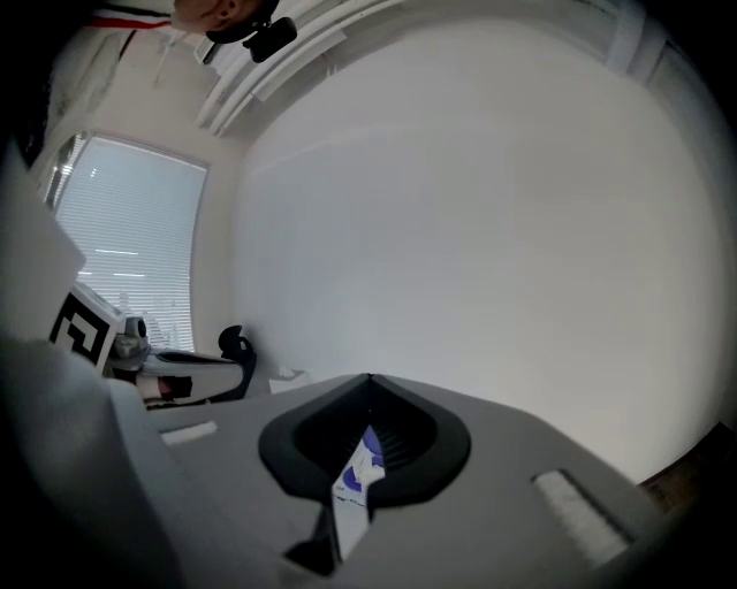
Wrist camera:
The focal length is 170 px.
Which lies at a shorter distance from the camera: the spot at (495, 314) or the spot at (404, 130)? The spot at (495, 314)
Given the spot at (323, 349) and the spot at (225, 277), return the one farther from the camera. The spot at (225, 277)
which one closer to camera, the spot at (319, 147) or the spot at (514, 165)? The spot at (514, 165)
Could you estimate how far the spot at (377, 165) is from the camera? Approx. 0.531 m
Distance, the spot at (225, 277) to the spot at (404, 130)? Approx. 1.401 m
